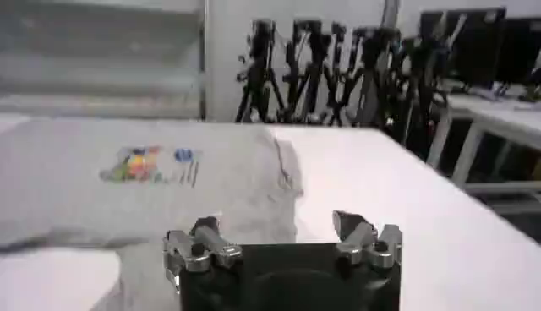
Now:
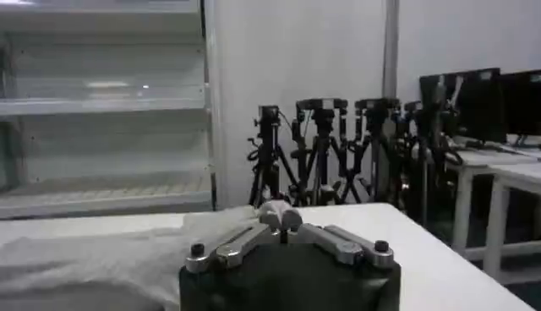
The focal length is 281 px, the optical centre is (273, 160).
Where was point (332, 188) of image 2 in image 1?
[319, 117]
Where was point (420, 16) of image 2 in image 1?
out of view
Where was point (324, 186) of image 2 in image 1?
[311, 114]
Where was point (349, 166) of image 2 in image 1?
[338, 98]
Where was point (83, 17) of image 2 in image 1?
out of view
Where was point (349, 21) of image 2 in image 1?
out of view
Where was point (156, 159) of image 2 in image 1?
[138, 69]
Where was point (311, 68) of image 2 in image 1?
out of view
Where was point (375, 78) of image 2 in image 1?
[377, 7]
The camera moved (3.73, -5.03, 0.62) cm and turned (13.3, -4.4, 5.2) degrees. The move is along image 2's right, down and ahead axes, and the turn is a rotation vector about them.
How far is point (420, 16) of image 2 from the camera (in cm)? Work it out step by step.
In image 1: out of view, so can't triangulate
Depth ~ 173.7 cm
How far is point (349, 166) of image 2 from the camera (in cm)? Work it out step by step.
In image 1: (338, 98)
Lens distortion: small
Corrected for the turn = (338, 98) rotated by (-13.3, 4.4, -5.2) degrees = (356, 157)
Disparity in y = 157 - 166 = -9 px, too small to triangulate
Depth ~ 155.2 cm
